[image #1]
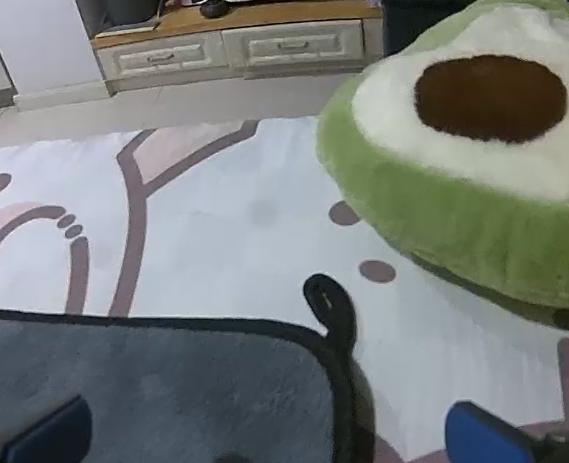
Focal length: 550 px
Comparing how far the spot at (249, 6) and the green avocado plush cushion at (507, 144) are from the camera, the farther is the spot at (249, 6).
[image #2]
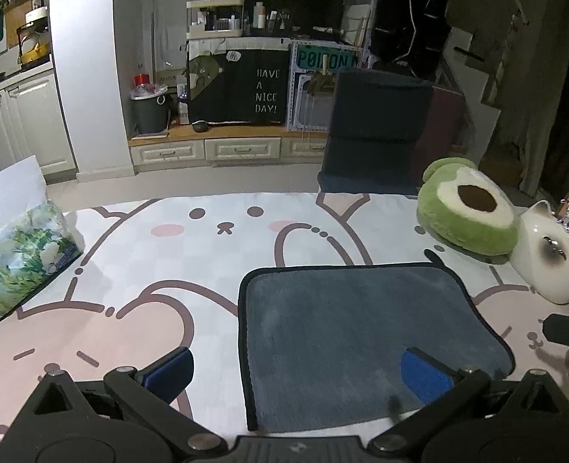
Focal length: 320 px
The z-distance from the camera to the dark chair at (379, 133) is 1115mm.
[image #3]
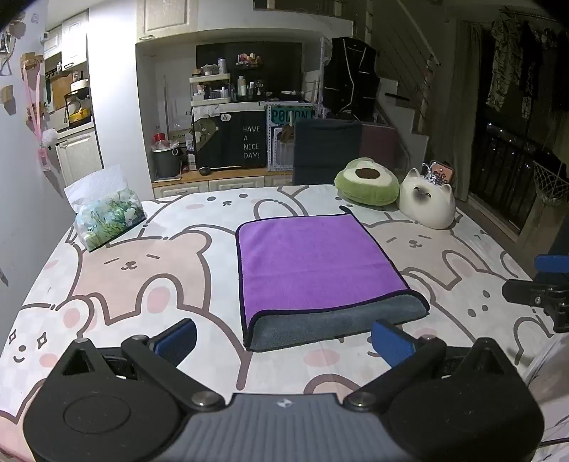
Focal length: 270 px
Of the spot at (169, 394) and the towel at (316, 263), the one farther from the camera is the towel at (316, 263).
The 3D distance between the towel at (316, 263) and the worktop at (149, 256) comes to 340mm.
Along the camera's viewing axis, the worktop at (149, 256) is 503mm out.
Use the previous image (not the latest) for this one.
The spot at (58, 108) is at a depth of 1560mm.
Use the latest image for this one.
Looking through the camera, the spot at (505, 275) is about 477mm away.
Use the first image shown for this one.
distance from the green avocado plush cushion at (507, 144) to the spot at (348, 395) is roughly 116mm
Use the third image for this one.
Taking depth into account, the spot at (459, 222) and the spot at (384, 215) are 254mm apart.
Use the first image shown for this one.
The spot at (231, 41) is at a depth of 1875mm.
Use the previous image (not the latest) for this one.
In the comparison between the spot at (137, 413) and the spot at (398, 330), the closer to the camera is the spot at (137, 413).
